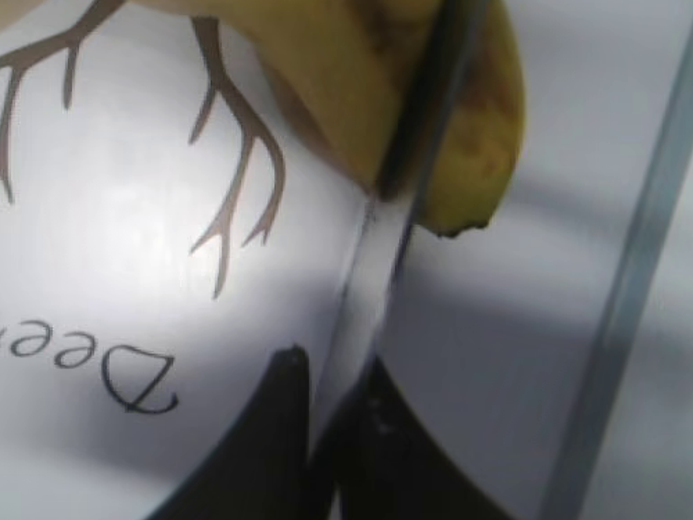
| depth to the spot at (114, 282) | 139 mm |
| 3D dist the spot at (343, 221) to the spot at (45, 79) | 66 mm |
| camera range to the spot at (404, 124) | 112 mm |
